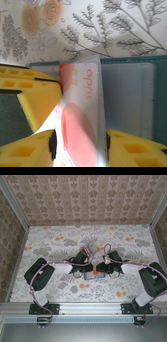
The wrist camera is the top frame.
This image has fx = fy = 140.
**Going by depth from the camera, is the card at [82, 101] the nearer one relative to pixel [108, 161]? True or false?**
false

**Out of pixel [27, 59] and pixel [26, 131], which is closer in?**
pixel [26, 131]

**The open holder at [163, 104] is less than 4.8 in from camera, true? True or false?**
true

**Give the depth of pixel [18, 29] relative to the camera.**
about 7 in

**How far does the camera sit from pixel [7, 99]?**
about 3 in

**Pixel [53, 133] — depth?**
about 3 in

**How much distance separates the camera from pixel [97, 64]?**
about 4 in

